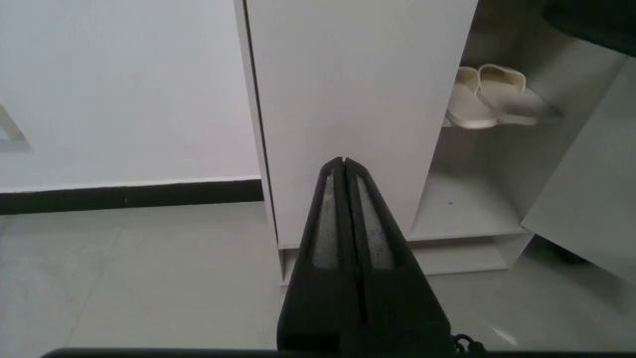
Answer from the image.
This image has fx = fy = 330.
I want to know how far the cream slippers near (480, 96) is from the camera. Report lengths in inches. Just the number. 21.7
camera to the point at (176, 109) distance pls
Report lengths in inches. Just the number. 26.6
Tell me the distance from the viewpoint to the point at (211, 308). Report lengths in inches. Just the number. 26.0
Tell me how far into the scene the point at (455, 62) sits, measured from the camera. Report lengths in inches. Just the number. 14.9
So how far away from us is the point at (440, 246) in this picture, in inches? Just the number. 29.5
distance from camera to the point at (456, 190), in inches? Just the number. 27.4
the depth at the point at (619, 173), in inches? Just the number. 18.7
